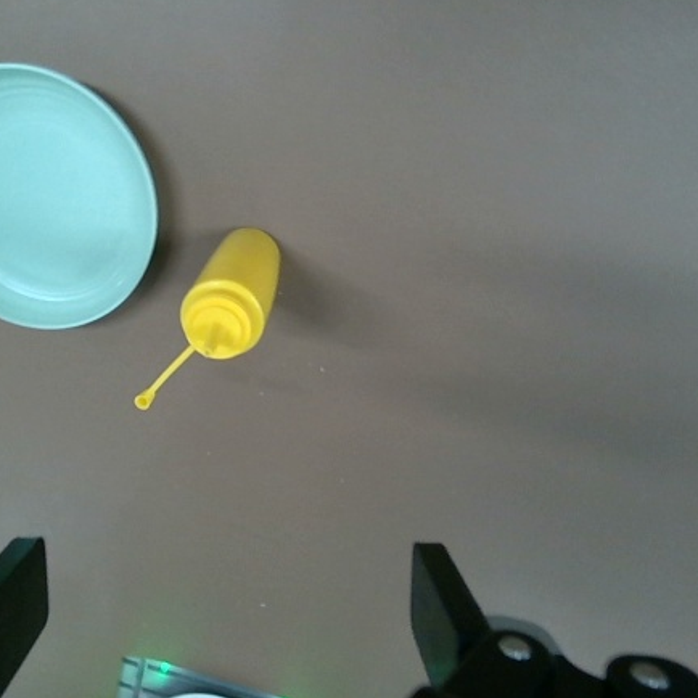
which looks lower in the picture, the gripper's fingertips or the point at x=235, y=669 the point at x=235, y=669
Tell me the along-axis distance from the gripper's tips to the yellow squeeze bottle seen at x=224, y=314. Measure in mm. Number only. 182
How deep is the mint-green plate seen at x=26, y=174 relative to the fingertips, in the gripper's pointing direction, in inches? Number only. 13.2
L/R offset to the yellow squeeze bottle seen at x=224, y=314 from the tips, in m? 0.015 to the left
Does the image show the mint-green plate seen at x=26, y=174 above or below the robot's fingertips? above
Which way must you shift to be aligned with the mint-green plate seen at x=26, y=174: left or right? left
